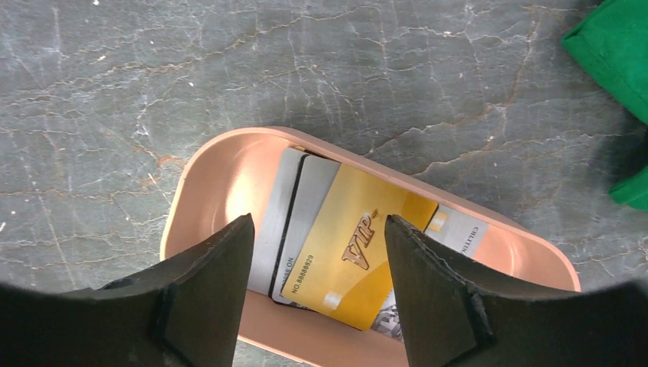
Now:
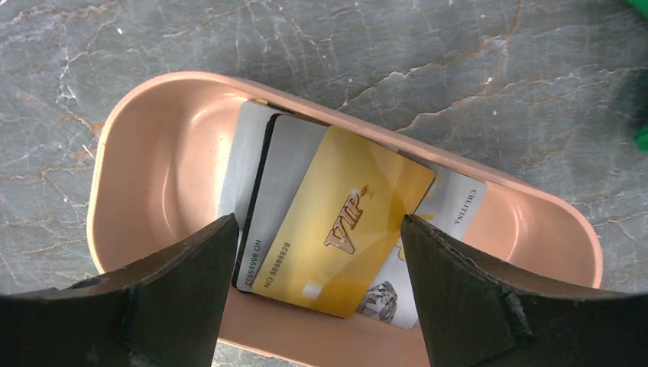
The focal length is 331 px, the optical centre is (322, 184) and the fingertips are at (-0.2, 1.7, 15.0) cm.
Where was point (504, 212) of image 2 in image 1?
[502, 248]
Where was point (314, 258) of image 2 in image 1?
[334, 271]
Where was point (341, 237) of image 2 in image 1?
[357, 254]
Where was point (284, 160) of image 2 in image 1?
[310, 192]
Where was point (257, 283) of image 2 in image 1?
[285, 289]
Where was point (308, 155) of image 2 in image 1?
[327, 185]
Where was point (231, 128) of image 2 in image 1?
[275, 168]
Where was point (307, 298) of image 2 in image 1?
[328, 307]
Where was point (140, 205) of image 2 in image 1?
[196, 227]
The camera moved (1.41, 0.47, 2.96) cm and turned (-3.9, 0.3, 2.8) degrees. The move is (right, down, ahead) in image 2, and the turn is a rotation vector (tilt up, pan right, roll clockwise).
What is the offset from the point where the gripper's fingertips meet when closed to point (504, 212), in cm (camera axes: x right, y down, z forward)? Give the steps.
Match in image 1: (502, 248)
Lens distortion: small
Without the rotation = (502, 248) rotated by (3.9, -0.3, -2.8) degrees = (500, 216)
Disparity in x = 500 − 504 = -4 px, too small to triangulate
Depth ≈ 15.4 cm
Right of the camera = (x − centre x) × depth ÷ focal length = (504 − 322) × 15.4 ÷ 331 = 8.5 cm
Down from the camera = (y − centre y) × depth ÷ focal length = (212 − 184) × 15.4 ÷ 331 = 1.3 cm
From the fingertips = (right, down, depth) − fingertips = (8.5, 1.3, 15.4) − (-0.2, 1.7, 15.0) = (8.7, -0.4, 0.4) cm
Between the fingers? no
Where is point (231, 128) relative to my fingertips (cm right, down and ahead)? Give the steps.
Match in image 1: (275, 168)
Lens distortion: small
Without the rotation = (275, 168) rotated by (3.9, -0.3, -2.8) degrees = (272, 148)
Disparity in x = 272 − 231 = 41 px
Pixels from centre = 272 − 322 = -50 px
Depth = (focal length × move right − pixels from centre × move ahead) ÷ disparity = (331 × 1.41 − (-50) × 2.96) ÷ 41 = (466.71 − (-148)) ÷ 41 = 614.71 ÷ 41 = 15.0 cm
Right of the camera = (x − centre x) × depth ÷ focal length = (231 − 322) × 15.0 ÷ 331 = -4.1 cm
Down from the camera = (y − centre y) × depth ÷ focal length = (128 − 184) × 15.0 ÷ 331 = -2.5 cm
From the fingertips = (right, down, depth) − fingertips = (-4.1, -2.5, 15.0) − (-0.2, 1.7, 15.0) = (-3.9, -4.2, 0.0) cm
Between the fingers? no
